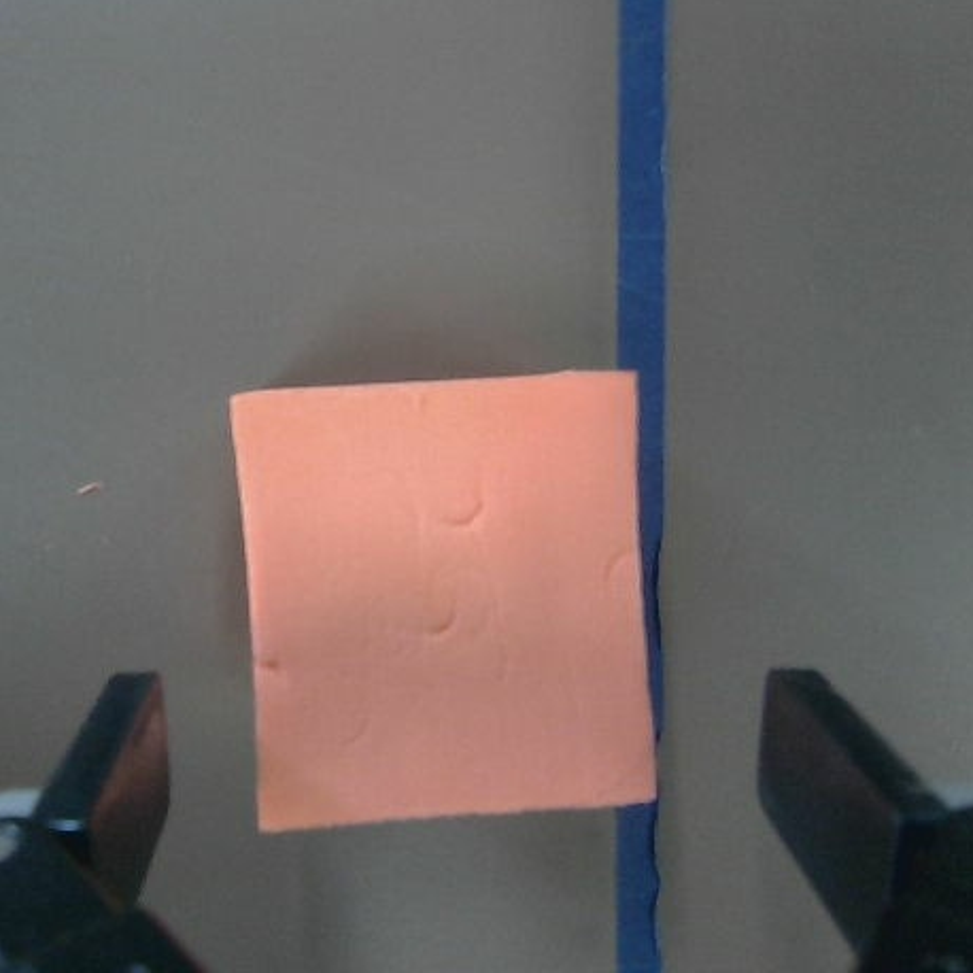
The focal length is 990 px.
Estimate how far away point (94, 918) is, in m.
0.08
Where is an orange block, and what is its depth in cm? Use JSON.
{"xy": [440, 527], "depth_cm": 14.1}
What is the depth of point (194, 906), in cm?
20.7
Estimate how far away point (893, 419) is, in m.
0.21
